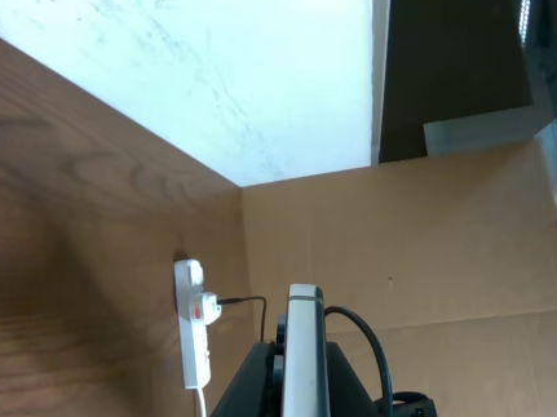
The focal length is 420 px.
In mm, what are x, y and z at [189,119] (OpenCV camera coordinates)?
(-137, -138, 660)

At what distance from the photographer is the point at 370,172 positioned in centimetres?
106.4

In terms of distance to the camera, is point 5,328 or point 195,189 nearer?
point 5,328

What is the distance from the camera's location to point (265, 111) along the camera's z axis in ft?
2.18

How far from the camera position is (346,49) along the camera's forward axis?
50.8 centimetres

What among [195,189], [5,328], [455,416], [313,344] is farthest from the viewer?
[455,416]

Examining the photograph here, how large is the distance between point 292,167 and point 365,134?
0.761 ft

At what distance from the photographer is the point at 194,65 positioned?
1.638 feet

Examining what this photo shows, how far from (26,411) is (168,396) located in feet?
0.87

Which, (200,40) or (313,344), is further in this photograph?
(200,40)

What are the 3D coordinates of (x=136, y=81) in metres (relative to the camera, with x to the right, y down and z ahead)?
(-0.173, -0.154, 0.522)

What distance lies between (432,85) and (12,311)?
729mm

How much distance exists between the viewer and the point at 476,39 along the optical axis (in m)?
0.63

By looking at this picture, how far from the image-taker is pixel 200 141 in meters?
0.77

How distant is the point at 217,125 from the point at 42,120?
0.965ft

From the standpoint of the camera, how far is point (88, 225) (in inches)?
19.46

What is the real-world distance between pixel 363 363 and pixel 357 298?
0.504 feet

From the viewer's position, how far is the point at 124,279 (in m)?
0.55

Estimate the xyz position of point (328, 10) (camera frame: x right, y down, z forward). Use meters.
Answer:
(0.052, -0.202, 0.430)

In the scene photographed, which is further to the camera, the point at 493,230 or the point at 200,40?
the point at 493,230

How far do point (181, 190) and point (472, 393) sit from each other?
0.78 metres

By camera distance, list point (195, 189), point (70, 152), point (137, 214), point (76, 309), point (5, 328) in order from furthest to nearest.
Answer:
point (195, 189) → point (137, 214) → point (70, 152) → point (76, 309) → point (5, 328)

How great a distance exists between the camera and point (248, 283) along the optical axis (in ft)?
3.61
